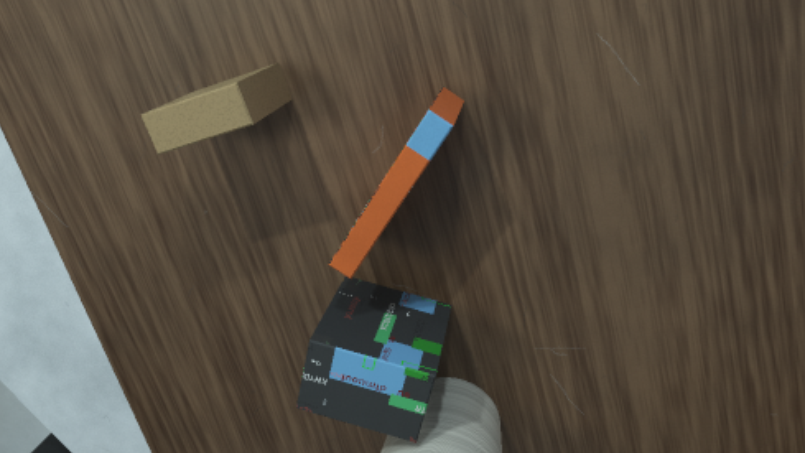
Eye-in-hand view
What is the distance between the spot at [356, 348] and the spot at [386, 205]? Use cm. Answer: 6.9 cm
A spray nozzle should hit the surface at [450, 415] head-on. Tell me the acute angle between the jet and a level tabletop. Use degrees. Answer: 3 degrees
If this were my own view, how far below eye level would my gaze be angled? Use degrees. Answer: 68 degrees
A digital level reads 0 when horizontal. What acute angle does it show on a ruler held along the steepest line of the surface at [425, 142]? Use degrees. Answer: 0 degrees
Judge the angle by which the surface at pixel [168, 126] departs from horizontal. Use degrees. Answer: 0 degrees
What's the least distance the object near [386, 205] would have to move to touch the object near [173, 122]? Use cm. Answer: 6.1 cm
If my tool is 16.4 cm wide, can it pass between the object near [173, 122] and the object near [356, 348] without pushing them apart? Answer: no
